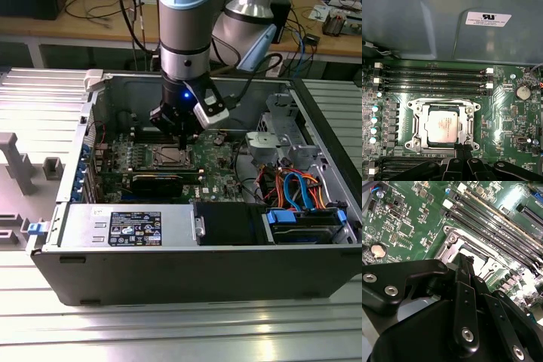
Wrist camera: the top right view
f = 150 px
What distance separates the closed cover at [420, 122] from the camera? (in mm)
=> about 201 millimetres
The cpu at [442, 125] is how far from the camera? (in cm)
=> about 20.0 centimetres
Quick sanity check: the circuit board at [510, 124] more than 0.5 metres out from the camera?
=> nope
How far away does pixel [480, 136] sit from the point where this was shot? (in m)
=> about 0.210 metres
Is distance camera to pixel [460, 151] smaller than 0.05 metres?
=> nope
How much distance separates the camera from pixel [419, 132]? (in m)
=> about 0.200 metres
